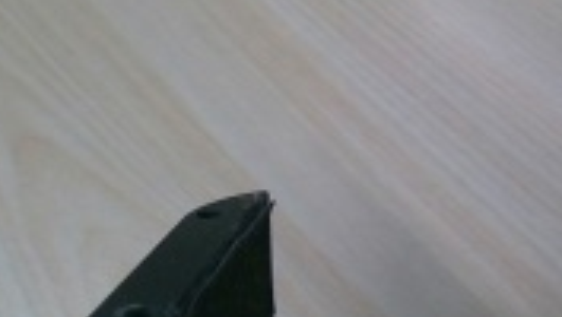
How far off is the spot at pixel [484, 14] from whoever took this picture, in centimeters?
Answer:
16.1 centimeters
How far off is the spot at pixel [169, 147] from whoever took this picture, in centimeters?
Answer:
17.6 centimeters
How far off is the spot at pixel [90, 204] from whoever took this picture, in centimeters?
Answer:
17.6 centimeters
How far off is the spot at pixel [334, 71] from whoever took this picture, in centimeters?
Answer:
16.9 centimeters
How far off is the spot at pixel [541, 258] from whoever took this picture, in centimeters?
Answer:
13.1 centimeters
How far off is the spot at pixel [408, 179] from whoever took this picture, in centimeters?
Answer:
15.0 centimeters
